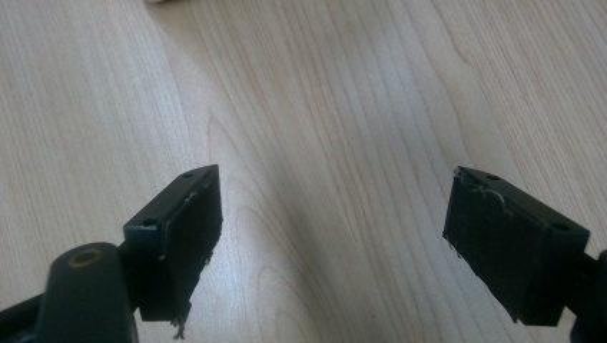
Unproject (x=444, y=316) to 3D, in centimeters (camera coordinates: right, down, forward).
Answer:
(6.6, 6.8, 14.3)

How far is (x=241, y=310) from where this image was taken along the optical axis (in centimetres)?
14.3

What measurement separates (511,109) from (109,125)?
198 mm

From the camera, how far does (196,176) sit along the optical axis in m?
0.089

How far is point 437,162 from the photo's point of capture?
0.493ft

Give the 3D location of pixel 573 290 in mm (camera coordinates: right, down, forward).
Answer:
(57, 25, 65)

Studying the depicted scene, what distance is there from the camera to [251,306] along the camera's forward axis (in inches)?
5.64

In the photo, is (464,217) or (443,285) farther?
(443,285)

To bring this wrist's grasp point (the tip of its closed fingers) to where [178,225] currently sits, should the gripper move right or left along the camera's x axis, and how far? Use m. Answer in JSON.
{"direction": "left", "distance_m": 0.037}

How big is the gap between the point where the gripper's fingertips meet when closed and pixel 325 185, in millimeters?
37

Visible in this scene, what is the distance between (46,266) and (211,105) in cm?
10.8

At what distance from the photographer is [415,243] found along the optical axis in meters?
0.146

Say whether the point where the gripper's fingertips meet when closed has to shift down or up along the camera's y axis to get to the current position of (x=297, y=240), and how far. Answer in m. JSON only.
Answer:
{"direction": "down", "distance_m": 0.026}

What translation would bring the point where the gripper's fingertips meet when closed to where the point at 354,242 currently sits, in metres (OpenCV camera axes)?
(0.015, 0.027, 0.034)

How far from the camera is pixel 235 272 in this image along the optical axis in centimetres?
14.5

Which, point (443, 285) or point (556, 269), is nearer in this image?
point (556, 269)

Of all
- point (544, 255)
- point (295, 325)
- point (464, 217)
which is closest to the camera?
point (544, 255)

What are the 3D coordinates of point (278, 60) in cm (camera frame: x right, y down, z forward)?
(-1.2, -5.5, 15.5)

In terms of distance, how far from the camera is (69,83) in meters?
0.154

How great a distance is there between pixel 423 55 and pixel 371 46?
26mm

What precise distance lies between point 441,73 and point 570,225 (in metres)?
0.109

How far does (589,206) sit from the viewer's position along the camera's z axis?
0.487 ft

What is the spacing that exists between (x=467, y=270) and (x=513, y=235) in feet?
0.279

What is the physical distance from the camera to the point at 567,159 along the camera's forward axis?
0.494ft

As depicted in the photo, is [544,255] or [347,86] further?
[347,86]

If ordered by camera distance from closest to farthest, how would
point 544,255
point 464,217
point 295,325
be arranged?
point 544,255, point 464,217, point 295,325

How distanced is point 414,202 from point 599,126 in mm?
100
